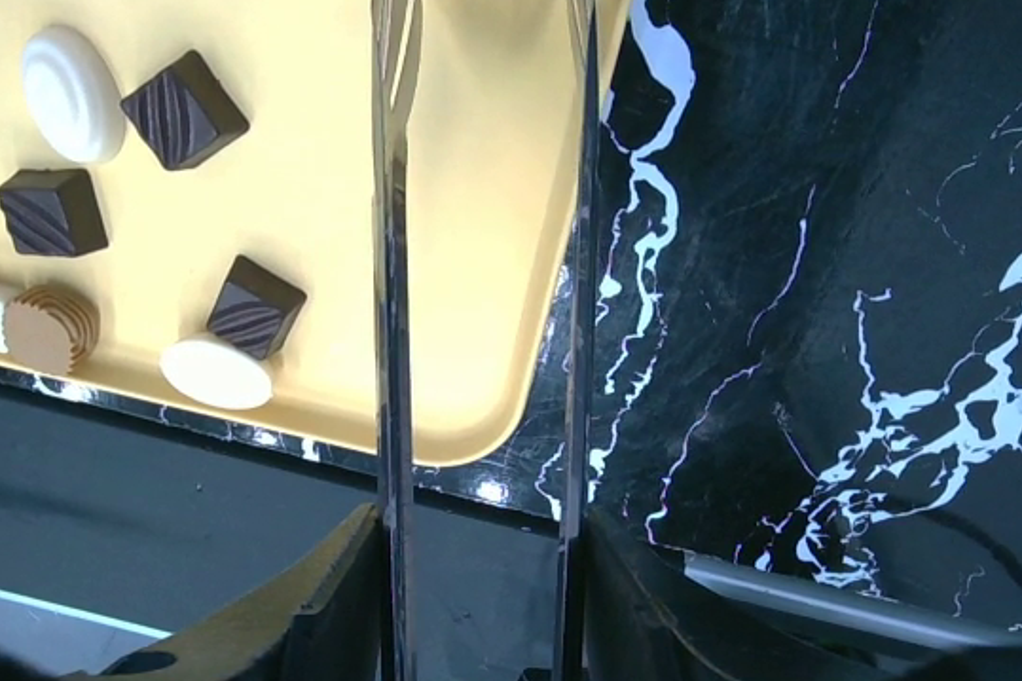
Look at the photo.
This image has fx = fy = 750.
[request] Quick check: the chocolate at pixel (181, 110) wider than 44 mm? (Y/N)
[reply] N
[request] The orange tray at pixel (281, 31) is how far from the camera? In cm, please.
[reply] Estimated at 21 cm.
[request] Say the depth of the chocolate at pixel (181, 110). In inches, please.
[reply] Somewhere near 9 in.
